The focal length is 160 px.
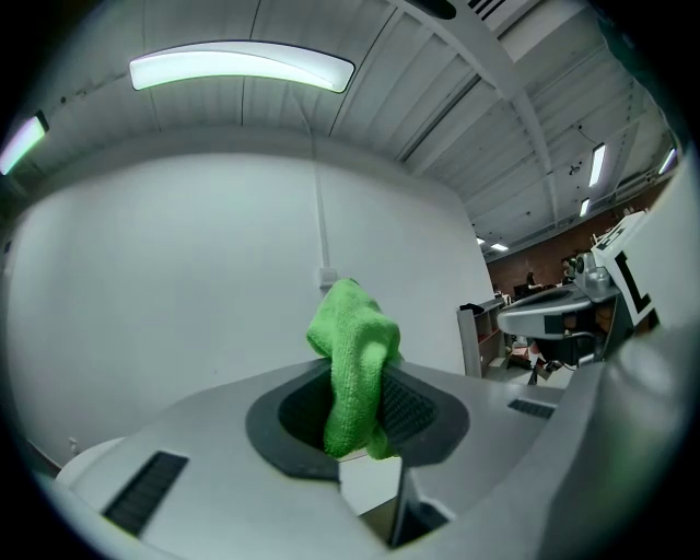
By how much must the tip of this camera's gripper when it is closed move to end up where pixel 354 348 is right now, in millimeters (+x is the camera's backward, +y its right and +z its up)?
(12, -5, 10)

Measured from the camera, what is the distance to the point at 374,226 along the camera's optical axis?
1001mm

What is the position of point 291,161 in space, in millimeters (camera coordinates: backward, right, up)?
(-893, -375, 748)

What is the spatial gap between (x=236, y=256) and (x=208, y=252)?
134 millimetres

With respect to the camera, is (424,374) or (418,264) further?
(418,264)

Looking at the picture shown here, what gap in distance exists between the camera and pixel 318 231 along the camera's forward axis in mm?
831

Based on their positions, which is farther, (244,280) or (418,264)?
(418,264)

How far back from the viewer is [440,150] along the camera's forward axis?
1.14 m

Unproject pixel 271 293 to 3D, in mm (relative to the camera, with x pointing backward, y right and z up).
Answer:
(-657, -332, -66)

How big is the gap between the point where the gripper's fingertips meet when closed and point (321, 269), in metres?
0.64

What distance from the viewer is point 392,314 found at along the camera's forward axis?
876 mm

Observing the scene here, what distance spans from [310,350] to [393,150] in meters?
1.79

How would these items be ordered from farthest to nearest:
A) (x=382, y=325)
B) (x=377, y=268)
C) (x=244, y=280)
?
(x=377, y=268) > (x=244, y=280) > (x=382, y=325)

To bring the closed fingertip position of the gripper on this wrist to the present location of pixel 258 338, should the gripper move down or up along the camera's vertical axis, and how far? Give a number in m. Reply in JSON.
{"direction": "down", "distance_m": 0.188}

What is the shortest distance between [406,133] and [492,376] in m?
2.22

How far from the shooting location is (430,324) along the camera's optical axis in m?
0.98

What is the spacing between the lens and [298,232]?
2.568ft

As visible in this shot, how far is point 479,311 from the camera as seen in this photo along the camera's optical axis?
1.06m

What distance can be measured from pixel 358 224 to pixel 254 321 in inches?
29.24

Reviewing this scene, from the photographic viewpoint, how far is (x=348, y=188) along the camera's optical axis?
101.0 cm

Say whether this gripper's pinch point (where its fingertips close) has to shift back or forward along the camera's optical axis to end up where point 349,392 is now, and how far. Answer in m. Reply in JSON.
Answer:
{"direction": "back", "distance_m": 0.021}

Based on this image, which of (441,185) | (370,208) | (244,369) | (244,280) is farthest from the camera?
(441,185)

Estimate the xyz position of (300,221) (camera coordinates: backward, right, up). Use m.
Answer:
(-0.803, -0.257, 0.292)

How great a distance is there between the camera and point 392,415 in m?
0.08

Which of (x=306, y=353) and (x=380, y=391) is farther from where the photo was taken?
(x=306, y=353)

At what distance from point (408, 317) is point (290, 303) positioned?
2.140ft

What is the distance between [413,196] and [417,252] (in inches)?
23.30
